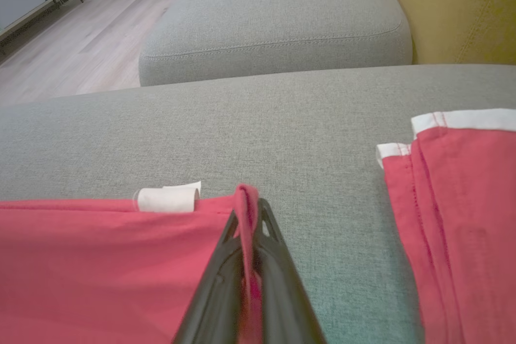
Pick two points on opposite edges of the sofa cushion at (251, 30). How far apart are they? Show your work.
Real size ≈ 52.2 cm
Opposite edges: (145, 40), (405, 18)
Size in the image = √((405 - 145)² + (40 - 18)²) = 261 px
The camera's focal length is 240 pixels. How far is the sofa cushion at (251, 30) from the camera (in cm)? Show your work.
Distance = focal length × real size / size in the image = 240 × 52.2 / 261 = 48.0 cm
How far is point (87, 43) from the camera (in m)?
1.562
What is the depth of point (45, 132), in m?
0.302
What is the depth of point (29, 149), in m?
0.283
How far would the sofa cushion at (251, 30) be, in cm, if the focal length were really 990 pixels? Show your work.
Distance = focal length × real size / size in the image = 990 × 52.2 / 261 = 198.0 cm
